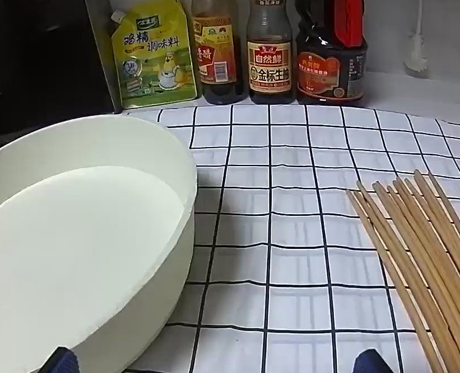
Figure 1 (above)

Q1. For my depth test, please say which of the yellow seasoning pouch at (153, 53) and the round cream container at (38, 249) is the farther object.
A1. the yellow seasoning pouch

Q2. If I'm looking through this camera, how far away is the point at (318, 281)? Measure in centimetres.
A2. 24.7 cm

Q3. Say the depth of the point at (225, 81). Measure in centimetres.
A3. 49.1 cm

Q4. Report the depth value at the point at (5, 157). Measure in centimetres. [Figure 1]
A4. 32.2 cm

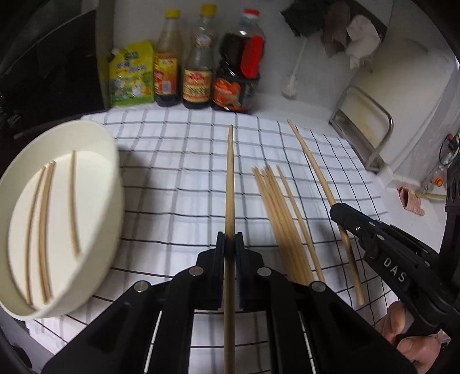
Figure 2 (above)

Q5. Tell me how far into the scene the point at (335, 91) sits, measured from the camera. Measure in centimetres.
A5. 40.8 cm

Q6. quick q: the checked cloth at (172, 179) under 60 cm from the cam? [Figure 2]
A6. yes

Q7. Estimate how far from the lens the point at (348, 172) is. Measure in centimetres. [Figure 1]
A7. 35.5 cm

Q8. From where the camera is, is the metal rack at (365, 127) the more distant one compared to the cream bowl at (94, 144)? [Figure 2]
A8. yes

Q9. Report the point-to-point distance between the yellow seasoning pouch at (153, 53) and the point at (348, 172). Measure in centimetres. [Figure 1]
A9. 35.5 cm

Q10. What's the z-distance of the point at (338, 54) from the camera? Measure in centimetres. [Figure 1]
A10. 41.4 cm

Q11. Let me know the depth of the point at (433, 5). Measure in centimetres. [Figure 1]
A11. 43.0 cm

